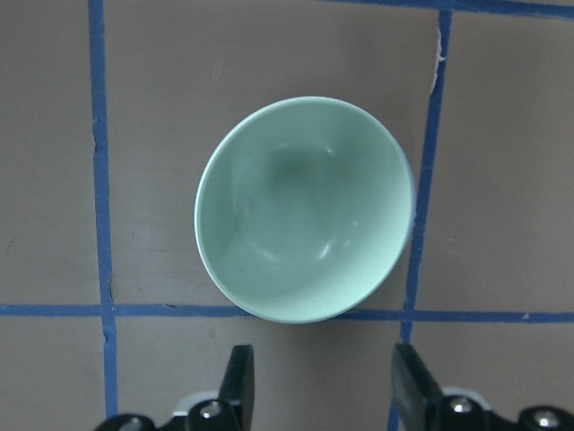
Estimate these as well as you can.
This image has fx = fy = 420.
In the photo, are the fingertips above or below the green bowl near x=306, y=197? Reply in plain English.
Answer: The fingertips appear below the green bowl near x=306, y=197 in the photo.
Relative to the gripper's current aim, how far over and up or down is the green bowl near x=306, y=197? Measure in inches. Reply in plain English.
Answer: 0.0 inches left and 2.2 inches up in the gripper's frame.
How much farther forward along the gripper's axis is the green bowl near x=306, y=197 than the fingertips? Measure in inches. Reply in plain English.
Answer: Approximately 6.0 inches.
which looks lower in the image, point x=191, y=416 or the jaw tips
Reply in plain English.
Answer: In the image, point x=191, y=416 appears lower than the jaw tips.
